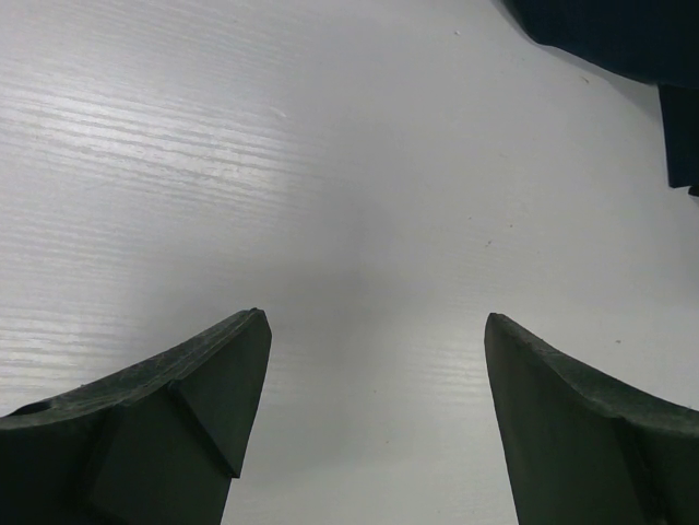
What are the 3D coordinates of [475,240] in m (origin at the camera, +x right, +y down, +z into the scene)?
(0.071, -0.012, 0.260)

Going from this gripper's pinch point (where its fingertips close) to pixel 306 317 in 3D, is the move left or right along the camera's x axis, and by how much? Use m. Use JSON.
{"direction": "left", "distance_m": 0.029}

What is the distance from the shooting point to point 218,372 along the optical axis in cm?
11.1

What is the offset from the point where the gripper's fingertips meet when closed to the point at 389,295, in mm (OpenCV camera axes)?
(13, -1, 97)

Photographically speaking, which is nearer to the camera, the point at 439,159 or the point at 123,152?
the point at 123,152

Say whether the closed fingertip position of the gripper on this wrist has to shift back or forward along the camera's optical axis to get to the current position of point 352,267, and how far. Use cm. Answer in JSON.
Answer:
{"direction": "forward", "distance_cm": 9.0}

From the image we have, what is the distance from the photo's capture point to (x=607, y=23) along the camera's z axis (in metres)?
0.24

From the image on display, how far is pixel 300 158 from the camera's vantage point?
228mm

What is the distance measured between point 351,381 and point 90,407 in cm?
17.7

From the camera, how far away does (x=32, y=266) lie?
19.8 centimetres

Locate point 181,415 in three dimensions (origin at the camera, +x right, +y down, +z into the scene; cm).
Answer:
(-3.2, 2.9, 9.3)

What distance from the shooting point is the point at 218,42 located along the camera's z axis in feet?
0.70

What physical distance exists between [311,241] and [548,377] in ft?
0.52

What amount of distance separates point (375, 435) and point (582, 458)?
0.19m

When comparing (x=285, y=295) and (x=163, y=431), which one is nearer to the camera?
(x=163, y=431)

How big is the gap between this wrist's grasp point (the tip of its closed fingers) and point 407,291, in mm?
103

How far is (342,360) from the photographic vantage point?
0.24 metres

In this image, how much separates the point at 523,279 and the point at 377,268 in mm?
94

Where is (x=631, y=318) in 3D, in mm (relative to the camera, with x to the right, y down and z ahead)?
(191, 38, 304)

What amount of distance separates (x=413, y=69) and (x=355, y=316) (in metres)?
0.13

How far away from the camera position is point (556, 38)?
0.844ft

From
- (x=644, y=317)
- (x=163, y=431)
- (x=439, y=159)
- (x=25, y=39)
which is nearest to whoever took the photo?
(x=163, y=431)

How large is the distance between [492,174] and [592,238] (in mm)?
86

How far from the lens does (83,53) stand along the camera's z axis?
198 millimetres

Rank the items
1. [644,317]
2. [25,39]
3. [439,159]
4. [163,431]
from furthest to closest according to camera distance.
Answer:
[644,317], [439,159], [25,39], [163,431]

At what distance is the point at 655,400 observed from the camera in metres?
0.08

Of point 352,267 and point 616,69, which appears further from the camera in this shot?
point 616,69
